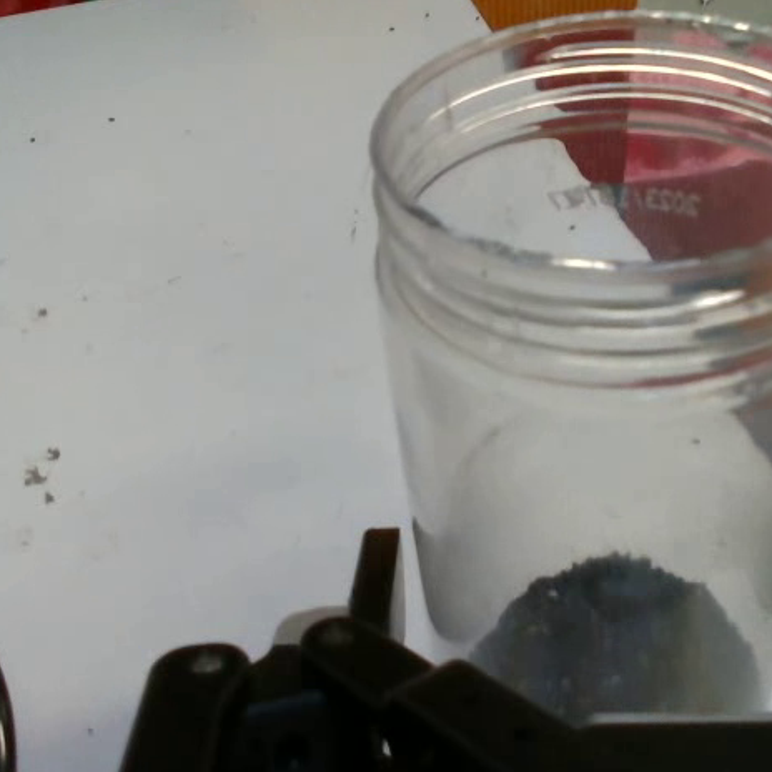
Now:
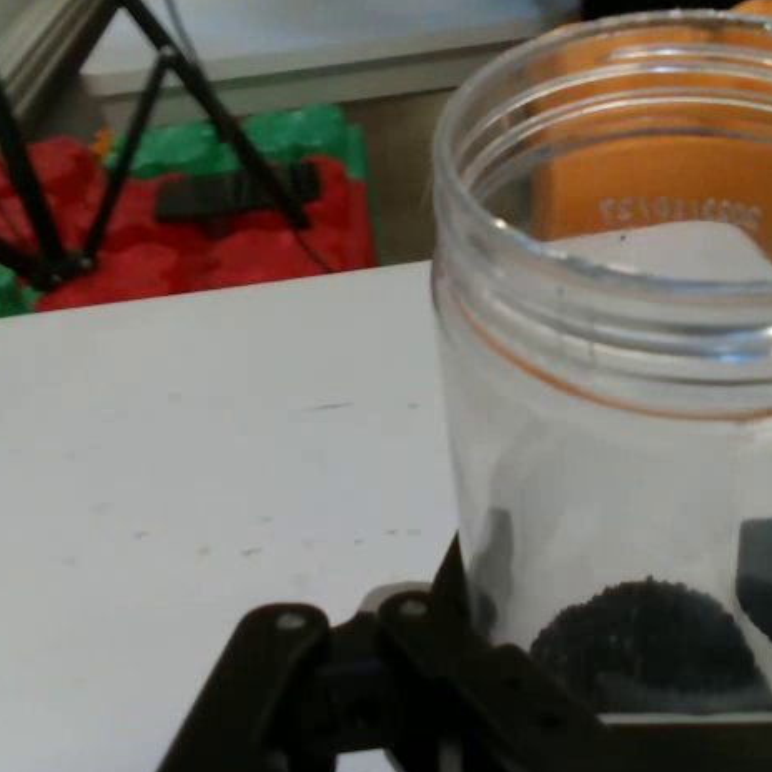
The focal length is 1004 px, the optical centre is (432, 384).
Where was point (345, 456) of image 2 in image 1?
out of view
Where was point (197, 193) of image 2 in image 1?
out of view
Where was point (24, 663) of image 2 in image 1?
out of view
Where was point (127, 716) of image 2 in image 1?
out of view
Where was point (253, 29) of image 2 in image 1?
out of view
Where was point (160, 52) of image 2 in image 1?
out of view
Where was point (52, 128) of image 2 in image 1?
out of view
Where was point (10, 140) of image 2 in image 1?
out of view
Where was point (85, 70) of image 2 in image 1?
out of view
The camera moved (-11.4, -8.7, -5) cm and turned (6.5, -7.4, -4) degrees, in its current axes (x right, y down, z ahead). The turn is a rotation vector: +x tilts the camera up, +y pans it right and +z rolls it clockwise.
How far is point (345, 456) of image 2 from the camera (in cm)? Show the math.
In image 1: out of view, so can't triangulate
Depth by eye: about 56.3 cm
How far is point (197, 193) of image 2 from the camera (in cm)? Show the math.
In image 1: out of view, so can't triangulate
Depth by eye: about 96.0 cm
